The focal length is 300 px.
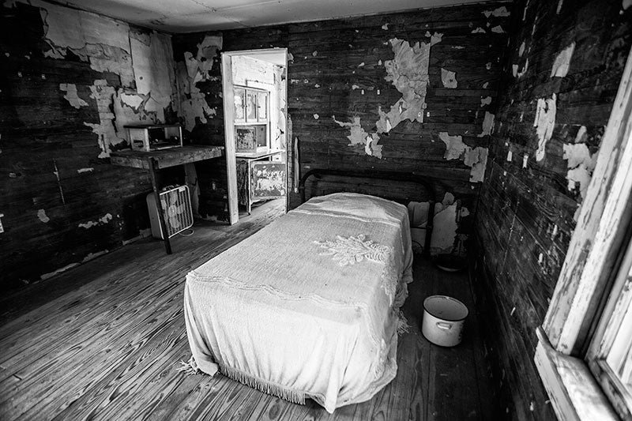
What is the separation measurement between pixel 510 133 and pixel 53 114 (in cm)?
392

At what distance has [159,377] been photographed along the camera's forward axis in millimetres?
1816

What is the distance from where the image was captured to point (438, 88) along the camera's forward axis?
2.97 m

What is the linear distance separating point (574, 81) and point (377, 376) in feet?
5.62

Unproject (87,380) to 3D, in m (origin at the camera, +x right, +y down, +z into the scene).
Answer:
(-1.36, 1.01, 1.80)

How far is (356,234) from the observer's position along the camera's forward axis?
8.12 feet

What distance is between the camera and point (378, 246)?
226 centimetres

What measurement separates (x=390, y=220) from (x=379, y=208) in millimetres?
195

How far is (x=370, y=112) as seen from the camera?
3.25 meters

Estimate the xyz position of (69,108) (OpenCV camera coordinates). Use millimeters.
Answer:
(-2391, -990, 2936)

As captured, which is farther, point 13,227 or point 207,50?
point 207,50

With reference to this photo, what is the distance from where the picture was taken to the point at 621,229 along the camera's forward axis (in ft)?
2.88

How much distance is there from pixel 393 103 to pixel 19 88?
3.37m

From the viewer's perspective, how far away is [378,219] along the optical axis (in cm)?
279

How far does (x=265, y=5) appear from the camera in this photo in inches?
111

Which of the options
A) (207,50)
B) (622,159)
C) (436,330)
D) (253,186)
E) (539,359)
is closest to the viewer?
(622,159)

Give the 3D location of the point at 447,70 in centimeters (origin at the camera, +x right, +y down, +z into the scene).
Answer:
(126, -134, 290)

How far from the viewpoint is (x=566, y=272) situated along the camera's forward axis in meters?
1.03

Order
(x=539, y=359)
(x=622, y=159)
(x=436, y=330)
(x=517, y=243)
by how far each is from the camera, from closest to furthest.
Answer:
(x=622, y=159)
(x=539, y=359)
(x=517, y=243)
(x=436, y=330)

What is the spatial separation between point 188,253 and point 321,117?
216 centimetres

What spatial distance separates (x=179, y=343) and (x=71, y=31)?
3085 millimetres

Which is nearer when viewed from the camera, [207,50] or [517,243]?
[517,243]

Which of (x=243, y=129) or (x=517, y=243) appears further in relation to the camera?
(x=243, y=129)
